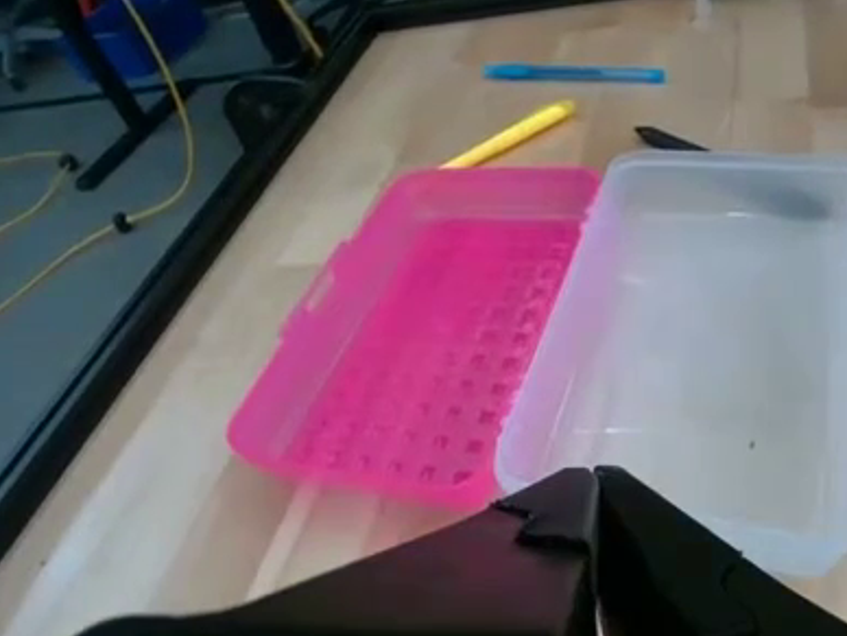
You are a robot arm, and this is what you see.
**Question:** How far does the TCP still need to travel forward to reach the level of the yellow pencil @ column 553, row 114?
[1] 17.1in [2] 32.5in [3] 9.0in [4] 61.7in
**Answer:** 1

